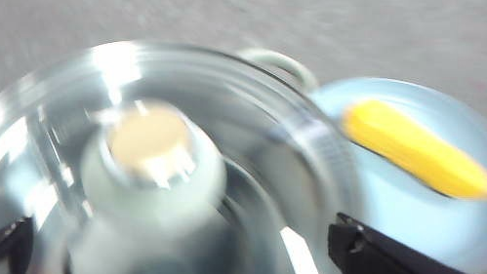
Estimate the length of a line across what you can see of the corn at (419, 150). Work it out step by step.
True size ≈ 4.0 cm
Edges: (407, 170), (430, 132)
Size in the image = √((430 − 407)² + (170 − 132)²) = 44 px
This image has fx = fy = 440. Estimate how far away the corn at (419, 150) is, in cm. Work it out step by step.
Distance = focal length × true size ÷ size in the image = 440 × 4.0 ÷ 44 = 40.0 cm
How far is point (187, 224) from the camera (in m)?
0.227
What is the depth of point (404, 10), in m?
0.540
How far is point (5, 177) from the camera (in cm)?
27.7
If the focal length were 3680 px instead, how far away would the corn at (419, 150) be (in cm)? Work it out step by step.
Distance = focal length × true size ÷ size in the image = 3680 × 4.0 ÷ 44 = 334.5 cm
